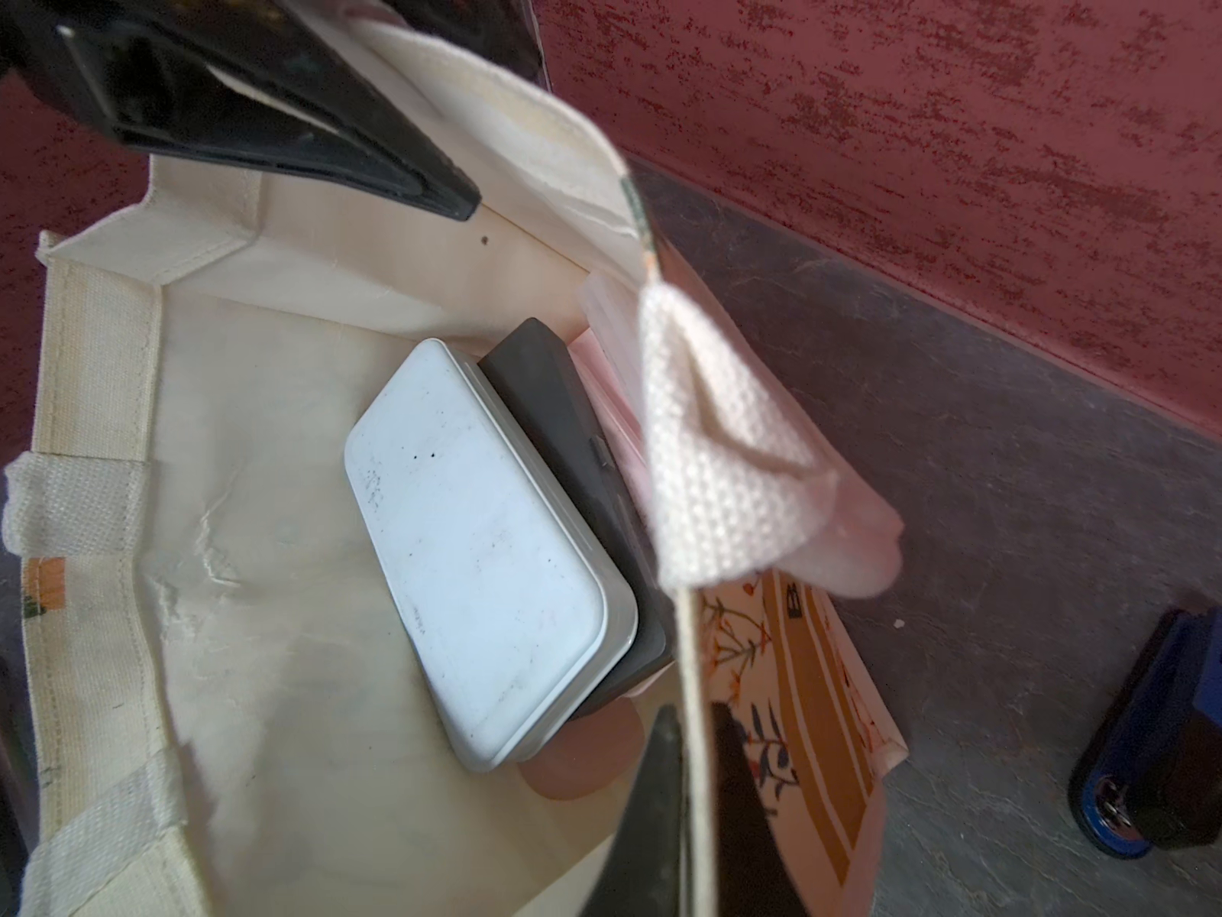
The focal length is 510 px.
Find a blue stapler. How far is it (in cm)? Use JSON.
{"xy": [1170, 737], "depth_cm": 27.2}
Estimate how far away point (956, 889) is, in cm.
28.1
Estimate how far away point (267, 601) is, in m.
0.236
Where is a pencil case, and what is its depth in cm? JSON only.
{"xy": [472, 541], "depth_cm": 23.3}
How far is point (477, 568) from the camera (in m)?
0.228
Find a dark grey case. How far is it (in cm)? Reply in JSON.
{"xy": [560, 412], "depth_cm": 26.8}
